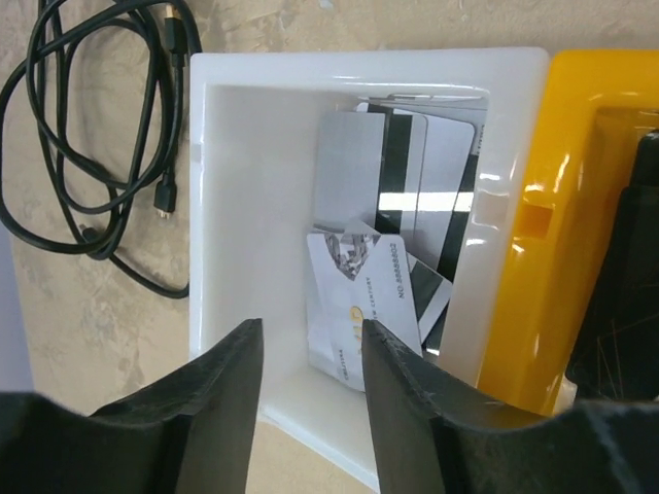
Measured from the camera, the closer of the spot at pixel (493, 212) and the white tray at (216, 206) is the spot at pixel (493, 212).
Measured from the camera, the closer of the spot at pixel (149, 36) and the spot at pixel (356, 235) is the spot at pixel (356, 235).
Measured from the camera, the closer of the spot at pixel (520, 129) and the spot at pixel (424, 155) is the spot at pixel (520, 129).
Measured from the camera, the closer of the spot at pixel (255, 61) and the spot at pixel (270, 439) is the spot at pixel (255, 61).
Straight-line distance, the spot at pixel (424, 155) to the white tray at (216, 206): 8.2 cm.
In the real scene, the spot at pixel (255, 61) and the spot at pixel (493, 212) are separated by 8.6 cm, point to point.
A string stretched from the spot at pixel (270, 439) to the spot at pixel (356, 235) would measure 17.1 cm.
